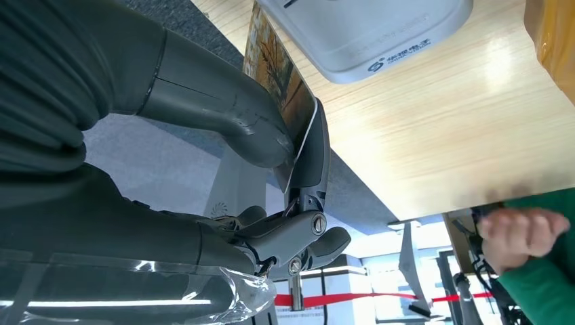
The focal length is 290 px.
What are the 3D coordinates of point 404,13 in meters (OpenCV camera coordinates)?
(0.060, -0.078, 0.148)

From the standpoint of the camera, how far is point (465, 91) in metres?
0.248

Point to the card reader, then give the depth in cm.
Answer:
(366, 27), 15.4 cm

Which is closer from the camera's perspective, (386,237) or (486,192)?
(486,192)

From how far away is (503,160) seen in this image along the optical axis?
1.209ft

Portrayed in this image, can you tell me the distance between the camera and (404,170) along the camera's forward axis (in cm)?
37.7

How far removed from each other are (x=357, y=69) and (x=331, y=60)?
0.020 metres

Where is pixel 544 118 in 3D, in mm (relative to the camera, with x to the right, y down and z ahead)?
(261, -48, 292)

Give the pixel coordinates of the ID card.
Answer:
(281, 74)

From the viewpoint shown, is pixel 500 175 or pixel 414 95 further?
pixel 500 175

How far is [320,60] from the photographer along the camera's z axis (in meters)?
0.172

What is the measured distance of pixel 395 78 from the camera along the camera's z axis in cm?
23.2

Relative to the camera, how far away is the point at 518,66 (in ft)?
0.742

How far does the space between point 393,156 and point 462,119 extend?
82mm

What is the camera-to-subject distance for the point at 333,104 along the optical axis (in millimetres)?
256

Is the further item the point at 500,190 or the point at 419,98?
the point at 500,190

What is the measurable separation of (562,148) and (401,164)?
19.4cm

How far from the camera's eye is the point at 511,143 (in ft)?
1.091

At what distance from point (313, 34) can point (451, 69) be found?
0.134m
